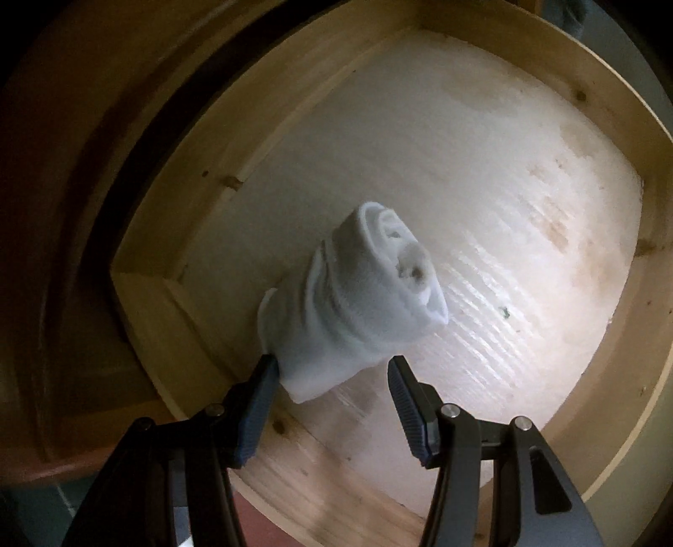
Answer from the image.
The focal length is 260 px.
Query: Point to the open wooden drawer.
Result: (177,303)
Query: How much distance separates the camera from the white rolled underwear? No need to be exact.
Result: 9 cm
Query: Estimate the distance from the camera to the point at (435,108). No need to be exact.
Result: 13 cm
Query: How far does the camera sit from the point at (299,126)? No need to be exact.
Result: 16 cm
